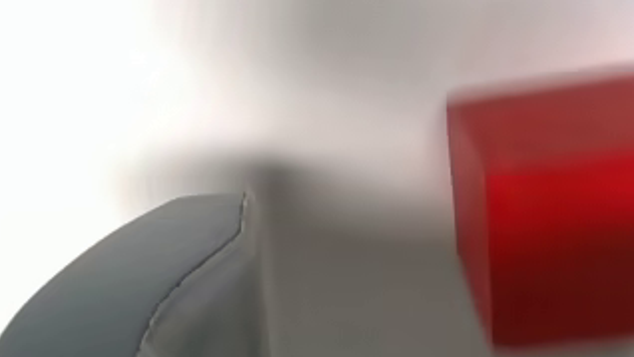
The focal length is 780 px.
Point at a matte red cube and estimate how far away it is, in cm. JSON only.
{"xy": [589, 180], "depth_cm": 13.2}
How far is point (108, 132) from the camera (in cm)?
17.2
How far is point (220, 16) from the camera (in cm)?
15.8
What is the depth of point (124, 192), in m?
0.179
